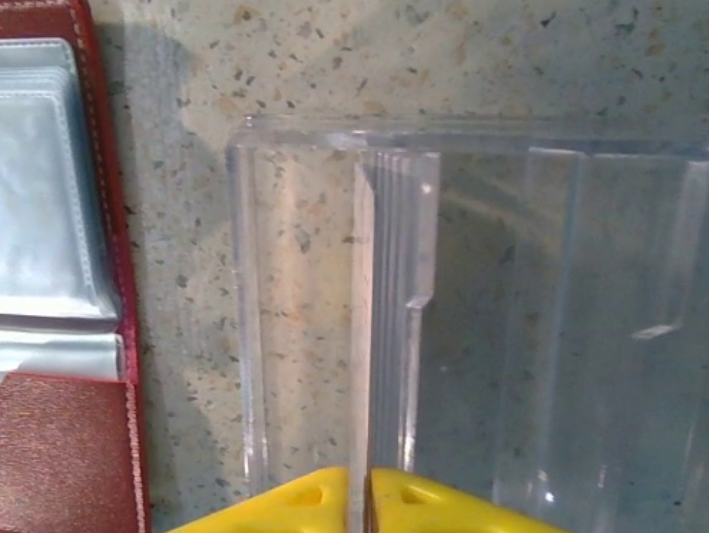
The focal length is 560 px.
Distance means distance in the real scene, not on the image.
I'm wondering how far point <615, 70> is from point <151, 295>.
12.5 cm
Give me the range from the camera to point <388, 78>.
12.7 cm
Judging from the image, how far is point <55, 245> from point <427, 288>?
9.4 cm
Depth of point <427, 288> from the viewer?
13.6 cm
